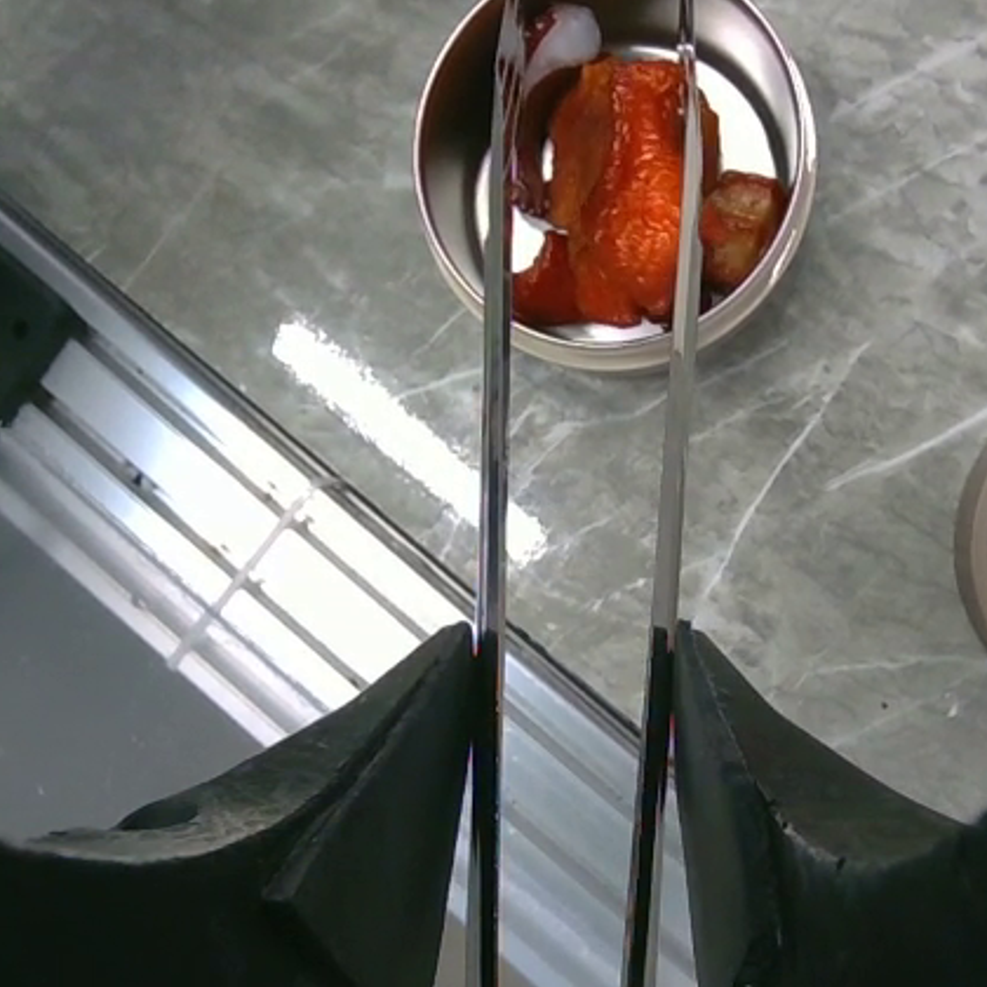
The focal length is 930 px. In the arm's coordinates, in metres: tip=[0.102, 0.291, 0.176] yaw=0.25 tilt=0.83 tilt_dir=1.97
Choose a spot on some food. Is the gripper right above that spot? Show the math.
Food: at (609, 205)
Spot straight below the gripper: (673, 561)
Gap right in the picture ≈ -0.012 m
Gap up in the picture ≈ 0.103 m
Picture right, in the arm's axes = (cos(yaw), sin(yaw)) = (cos(0.25), sin(0.25)) = (0.969, 0.247)
Picture up, in the arm's axes = (-sin(yaw), cos(yaw)) = (-0.247, 0.969)
Move = gap right × picture right + gap up × picture up = -0.012 × (0.969, 0.247) + 0.103 × (-0.247, 0.969) = (-0.037, 0.097) m
Goal = tip + move = (0.102, 0.291) + (-0.037, 0.097) = (0.065, 0.388) m
Distance to move = √((-0.037)² + 0.097²) = 0.104 m
Lined up (within 0.02 m)? 0.104 ≥ 0.02, so no
